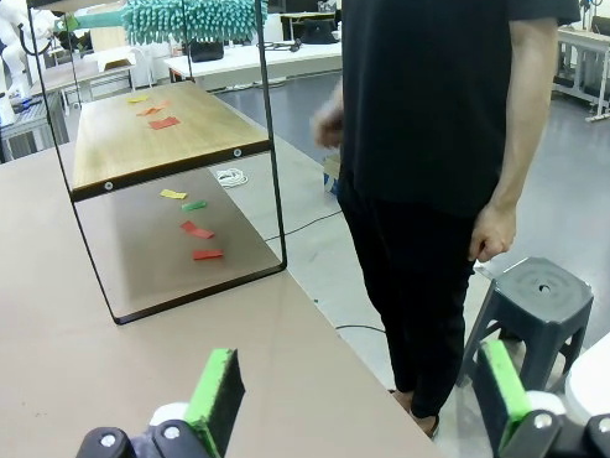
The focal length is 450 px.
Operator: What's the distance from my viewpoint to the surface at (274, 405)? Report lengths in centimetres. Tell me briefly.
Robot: From where the picture was taken, the surface at (274, 405) is about 35.9 cm away.
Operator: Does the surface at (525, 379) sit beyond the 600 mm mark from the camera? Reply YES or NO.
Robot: YES.
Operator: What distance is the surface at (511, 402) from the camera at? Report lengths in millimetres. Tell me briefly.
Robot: Along the camera's viewing axis, the surface at (511, 402) is 99 mm out.
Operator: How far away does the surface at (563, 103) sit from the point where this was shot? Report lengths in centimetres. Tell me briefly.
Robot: The range from the camera to the surface at (563, 103) is 377.6 cm.
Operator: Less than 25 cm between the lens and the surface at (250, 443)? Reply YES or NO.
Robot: NO.
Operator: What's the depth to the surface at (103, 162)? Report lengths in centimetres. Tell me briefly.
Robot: The surface at (103, 162) sits 42.5 cm from the camera.
